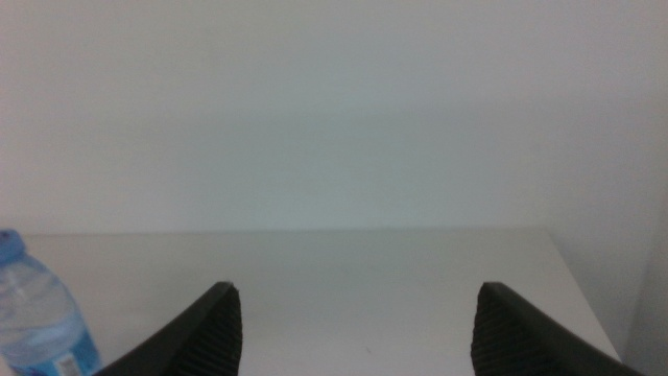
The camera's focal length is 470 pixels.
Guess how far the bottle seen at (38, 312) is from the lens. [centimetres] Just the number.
38.8
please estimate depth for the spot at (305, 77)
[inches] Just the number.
22.2
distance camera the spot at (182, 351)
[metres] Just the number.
0.082
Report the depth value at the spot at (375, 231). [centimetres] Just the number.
65.8
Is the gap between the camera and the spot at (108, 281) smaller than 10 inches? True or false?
False.
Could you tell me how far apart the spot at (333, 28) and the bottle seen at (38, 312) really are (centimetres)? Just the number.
39.9
